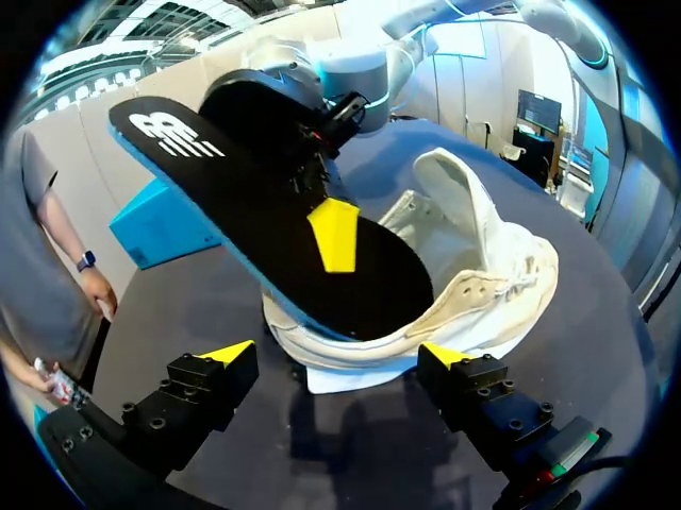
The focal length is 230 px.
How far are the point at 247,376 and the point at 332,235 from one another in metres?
0.086

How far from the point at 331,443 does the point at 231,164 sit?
0.210 meters

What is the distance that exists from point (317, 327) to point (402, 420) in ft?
0.389

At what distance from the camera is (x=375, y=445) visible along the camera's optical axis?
0.132m

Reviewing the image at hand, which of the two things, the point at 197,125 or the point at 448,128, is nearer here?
the point at 197,125

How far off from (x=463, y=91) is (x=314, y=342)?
2.357 m

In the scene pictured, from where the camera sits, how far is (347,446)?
0.135 meters

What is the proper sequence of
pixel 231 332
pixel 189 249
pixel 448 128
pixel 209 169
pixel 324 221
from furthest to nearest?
pixel 448 128 > pixel 189 249 > pixel 231 332 > pixel 324 221 > pixel 209 169

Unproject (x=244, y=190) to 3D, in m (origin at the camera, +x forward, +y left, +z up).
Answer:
(0.101, 0.047, 0.035)

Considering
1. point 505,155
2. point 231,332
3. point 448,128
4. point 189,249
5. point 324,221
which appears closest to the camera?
point 324,221

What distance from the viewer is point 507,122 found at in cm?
152.6

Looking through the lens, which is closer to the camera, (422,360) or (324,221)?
(422,360)

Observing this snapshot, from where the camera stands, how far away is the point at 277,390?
0.588 ft

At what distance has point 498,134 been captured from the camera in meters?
1.648

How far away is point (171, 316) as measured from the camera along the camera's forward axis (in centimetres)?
26.5

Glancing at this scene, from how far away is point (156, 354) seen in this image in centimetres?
21.8

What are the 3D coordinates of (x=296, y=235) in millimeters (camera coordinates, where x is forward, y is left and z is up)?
(115, 22, 13)

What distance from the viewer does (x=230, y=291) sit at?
28.0 centimetres

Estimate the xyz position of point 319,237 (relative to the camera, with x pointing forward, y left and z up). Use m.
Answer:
(0.123, 0.010, 0.013)

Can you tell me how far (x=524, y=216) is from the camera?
280 mm

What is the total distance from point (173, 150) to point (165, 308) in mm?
312

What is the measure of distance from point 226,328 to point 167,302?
0.155 m

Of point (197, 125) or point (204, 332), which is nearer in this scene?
point (197, 125)
